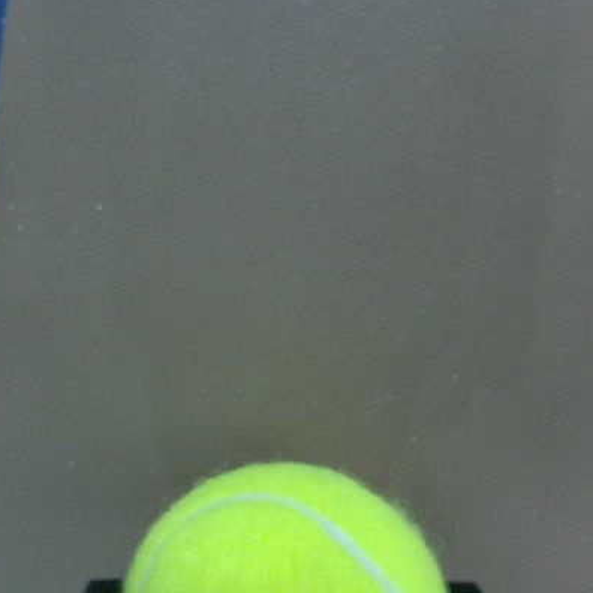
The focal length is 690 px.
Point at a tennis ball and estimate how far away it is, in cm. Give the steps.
Location: (267, 526)
Endpoints: (151, 527), (415, 527)
Apparent size = 415 - 151 = 264 px
Real size ≈ 5.6 cm
Depth = focal length * real size / apparent size = 690 * 5.6 / 264 = 14.6 cm
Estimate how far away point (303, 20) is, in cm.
16.0
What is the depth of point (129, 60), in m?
0.161
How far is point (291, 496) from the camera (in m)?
0.141
